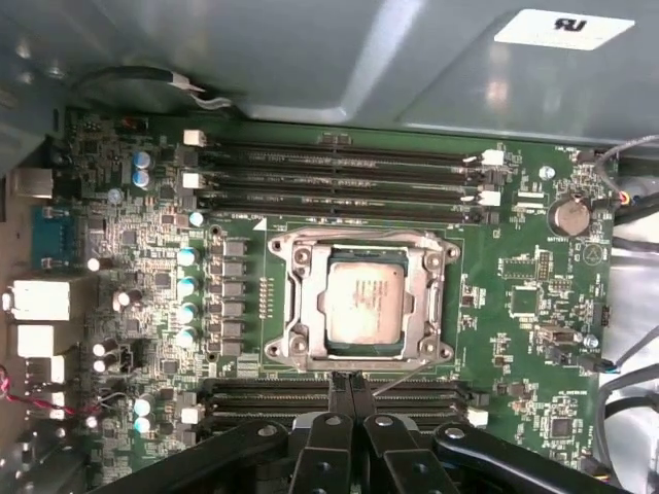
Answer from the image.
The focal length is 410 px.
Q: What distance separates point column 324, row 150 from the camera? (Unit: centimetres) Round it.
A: The z-distance from the camera to point column 324, row 150 is 21 centimetres.
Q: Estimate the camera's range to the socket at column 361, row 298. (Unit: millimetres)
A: In camera coordinates, the socket at column 361, row 298 has a depth of 215 millimetres.
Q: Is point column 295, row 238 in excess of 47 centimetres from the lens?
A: No
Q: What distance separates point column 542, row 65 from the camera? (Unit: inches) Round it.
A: In camera coordinates, point column 542, row 65 has a depth of 5 inches.
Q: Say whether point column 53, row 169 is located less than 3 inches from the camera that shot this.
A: No
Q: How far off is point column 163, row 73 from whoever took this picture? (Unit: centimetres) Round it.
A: From where the picture was taken, point column 163, row 73 is about 16 centimetres away.
